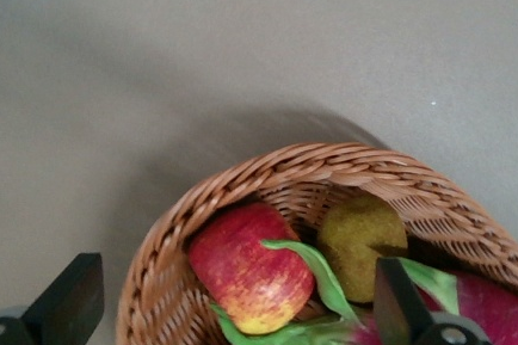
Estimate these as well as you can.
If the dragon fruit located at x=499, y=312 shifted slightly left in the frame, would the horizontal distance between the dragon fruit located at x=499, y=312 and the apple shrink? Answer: yes
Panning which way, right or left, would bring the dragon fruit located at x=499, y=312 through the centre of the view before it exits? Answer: right
